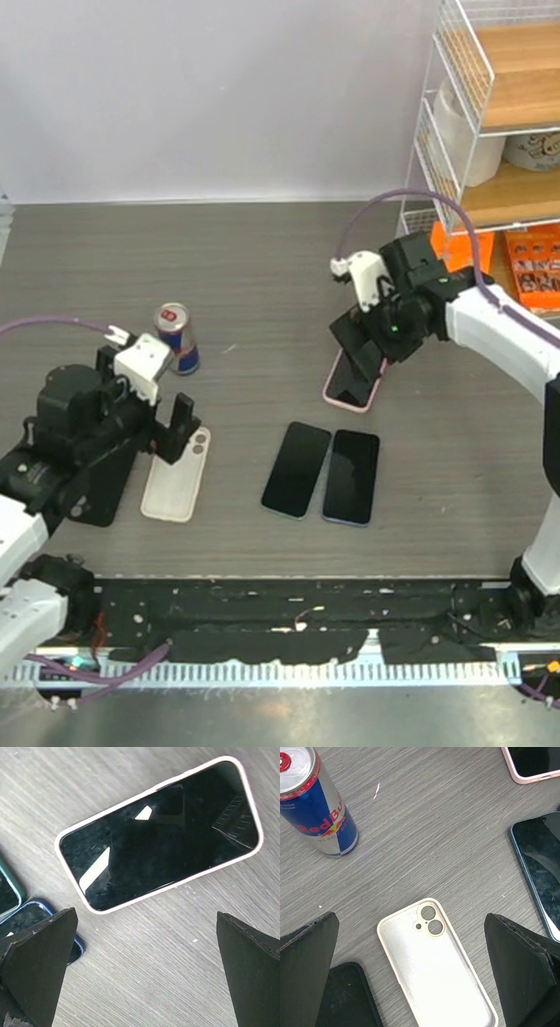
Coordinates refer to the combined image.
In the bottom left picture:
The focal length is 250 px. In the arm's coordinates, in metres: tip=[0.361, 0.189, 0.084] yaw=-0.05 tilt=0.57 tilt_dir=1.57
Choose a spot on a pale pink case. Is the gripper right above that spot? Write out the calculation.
Pale pink case: pixel (158, 834)
Where the gripper would land: (149, 885)
Offset right in the picture ≈ 0.007 m
Offset up in the picture ≈ 0.042 m
Picture right, in the arm's axes = (cos(yaw), sin(yaw)) = (cos(-0.05), sin(-0.05)) = (0.999, -0.050)
Picture up, in the arm's axes = (-sin(yaw), cos(yaw)) = (0.050, 0.999)
Move = offset right · picture right + offset up · picture up = 0.007 · (0.999, -0.050) + 0.042 · (0.050, 0.999) = (0.009, 0.042) m
Target = tip + move = (0.361, 0.189) + (0.009, 0.042) = (0.370, 0.231) m
Distance to move = √(0.009² + 0.042²) = 0.043 m
Lined up (within 0.02 m)? 0.043 ≥ 0.02, so no
